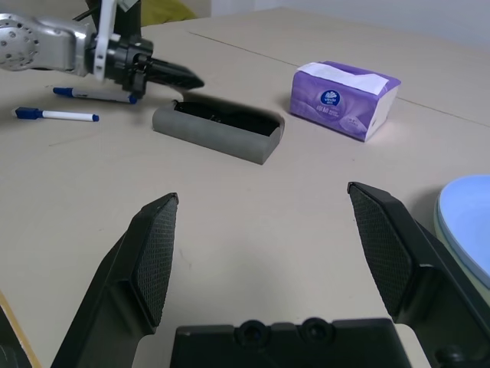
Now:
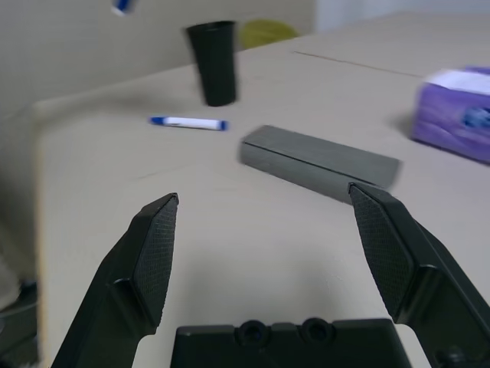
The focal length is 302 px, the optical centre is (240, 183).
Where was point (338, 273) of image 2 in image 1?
[240, 206]
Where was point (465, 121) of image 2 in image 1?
[322, 100]
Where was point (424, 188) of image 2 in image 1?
[297, 148]
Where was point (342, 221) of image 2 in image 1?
[241, 172]
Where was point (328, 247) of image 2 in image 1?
[232, 190]
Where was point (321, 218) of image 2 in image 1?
[225, 171]
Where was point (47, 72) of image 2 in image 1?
out of view
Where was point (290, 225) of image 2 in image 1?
[202, 177]
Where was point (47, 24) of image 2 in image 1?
out of view
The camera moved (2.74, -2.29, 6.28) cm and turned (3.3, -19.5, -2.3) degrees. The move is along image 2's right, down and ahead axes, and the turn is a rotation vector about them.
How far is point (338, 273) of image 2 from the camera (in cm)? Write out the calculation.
Match in image 1: (240, 206)
Lens distortion: small
Without the rotation = (240, 206) rotated by (-3.3, 19.5, 2.3) degrees = (346, 228)
Shift in y = 228 - 273 = -45 px
Pixels from centre = 228 - 183 = 45 px
Depth = (focal length * move down - pixels from centre * move ahead) / shift = (302 * (-2.29) - 45 * 6.28) / (-45) = (-691.58 - 282.6) / (-45) = -974.18 / (-45) = 21.6 cm
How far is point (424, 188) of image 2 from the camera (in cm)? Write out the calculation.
Match in image 1: (297, 148)
Lens distortion: small
Without the rotation = (297, 148) rotated by (-3.3, 19.5, 2.3) degrees = (416, 167)
Shift in y = 167 - 188 = -21 px
Pixels from centre = 167 - 183 = -16 px
Depth = (focal length * move down - pixels from centre * move ahead) / shift = (302 * (-2.29) - (-16) * 6.28) / (-21) = (-691.58 - (-100.48)) / (-21) = -591.1 / (-21) = 28.1 cm
